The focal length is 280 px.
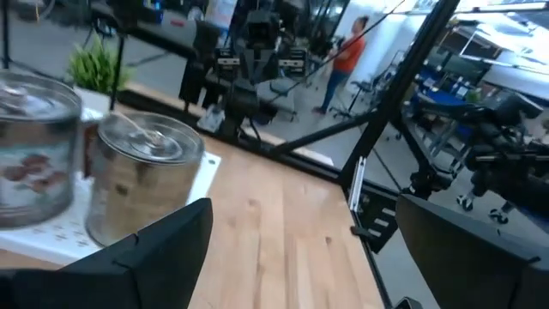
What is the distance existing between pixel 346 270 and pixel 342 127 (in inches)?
14.90

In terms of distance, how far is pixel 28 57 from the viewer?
2609 mm

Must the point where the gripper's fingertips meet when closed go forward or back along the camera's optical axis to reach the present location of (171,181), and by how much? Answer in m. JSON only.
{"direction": "forward", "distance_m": 0.091}

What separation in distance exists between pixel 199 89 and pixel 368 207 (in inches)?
29.13

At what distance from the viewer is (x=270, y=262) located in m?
0.46

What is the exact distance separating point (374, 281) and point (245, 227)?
26.1 cm

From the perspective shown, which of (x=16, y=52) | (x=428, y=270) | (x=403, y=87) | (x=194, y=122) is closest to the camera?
(x=428, y=270)

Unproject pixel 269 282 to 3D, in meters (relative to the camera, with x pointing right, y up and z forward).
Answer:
(-0.010, -0.191, 0.422)

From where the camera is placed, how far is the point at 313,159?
2.833 ft

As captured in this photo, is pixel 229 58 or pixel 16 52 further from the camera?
pixel 16 52

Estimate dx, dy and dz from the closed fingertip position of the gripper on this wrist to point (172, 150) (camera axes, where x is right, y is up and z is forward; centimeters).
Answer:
(-8.8, 2.4, 9.8)

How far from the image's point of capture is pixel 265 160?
2.510 ft

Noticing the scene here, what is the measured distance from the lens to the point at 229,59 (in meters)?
0.55

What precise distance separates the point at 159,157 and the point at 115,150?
0.091ft

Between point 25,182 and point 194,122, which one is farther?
point 194,122

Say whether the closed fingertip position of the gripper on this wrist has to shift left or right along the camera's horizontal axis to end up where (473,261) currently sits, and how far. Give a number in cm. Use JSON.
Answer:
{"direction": "right", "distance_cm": 4.0}

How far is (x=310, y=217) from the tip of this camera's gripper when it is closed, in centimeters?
52.5

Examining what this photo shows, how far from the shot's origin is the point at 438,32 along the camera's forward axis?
2.001ft

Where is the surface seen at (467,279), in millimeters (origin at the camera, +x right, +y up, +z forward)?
(50, -32, 72)

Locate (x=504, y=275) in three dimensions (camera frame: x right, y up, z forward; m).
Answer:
(0.051, -0.026, 0.061)

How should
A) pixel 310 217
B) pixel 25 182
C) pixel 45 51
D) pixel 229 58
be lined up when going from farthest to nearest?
pixel 45 51 > pixel 310 217 > pixel 229 58 > pixel 25 182

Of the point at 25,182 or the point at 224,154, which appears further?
the point at 224,154

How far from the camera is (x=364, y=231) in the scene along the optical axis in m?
0.65

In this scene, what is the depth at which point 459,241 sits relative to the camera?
74 mm

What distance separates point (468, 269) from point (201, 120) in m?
0.77

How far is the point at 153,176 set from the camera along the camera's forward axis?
0.19 meters
